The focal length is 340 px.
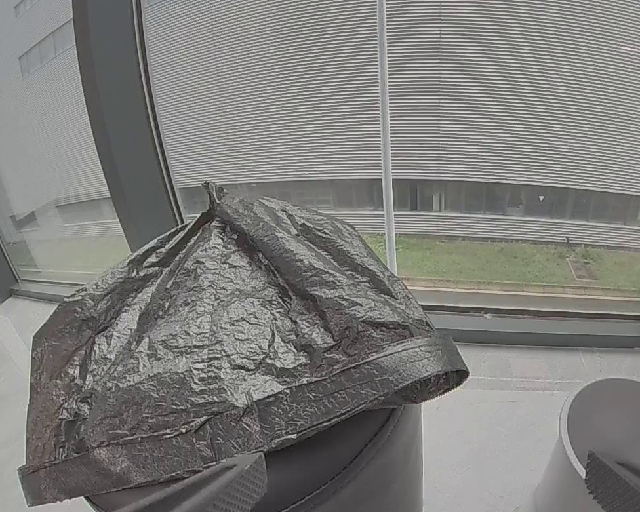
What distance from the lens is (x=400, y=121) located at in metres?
0.70

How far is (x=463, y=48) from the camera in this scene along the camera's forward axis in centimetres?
58.8

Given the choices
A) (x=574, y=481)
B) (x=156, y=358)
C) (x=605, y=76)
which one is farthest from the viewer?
(x=605, y=76)

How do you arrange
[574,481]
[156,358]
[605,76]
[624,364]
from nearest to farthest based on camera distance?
[156,358], [574,481], [605,76], [624,364]

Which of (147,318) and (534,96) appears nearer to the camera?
(147,318)

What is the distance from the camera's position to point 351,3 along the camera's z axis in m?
0.63

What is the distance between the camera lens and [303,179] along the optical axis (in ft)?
2.79

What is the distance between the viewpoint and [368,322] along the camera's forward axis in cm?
20.2

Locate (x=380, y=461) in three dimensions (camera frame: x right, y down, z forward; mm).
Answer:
(32, 128, 188)

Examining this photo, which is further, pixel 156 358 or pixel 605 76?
pixel 605 76

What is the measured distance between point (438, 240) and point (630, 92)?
56.1 centimetres

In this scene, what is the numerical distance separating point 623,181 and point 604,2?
15.61 inches

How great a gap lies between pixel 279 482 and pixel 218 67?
878 mm

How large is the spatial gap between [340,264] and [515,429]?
1.911 ft

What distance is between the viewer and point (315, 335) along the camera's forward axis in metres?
0.21

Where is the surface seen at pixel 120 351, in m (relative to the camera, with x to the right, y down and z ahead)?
(-0.165, 0.072, 0.265)

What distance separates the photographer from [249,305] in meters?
0.25

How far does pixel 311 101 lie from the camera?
754 millimetres

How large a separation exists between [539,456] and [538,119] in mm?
697

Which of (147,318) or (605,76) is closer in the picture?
(147,318)

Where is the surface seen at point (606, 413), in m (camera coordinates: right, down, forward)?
(0.434, 0.246, 0.368)

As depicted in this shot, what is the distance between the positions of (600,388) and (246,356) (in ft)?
1.62

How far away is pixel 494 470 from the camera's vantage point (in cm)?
49.7
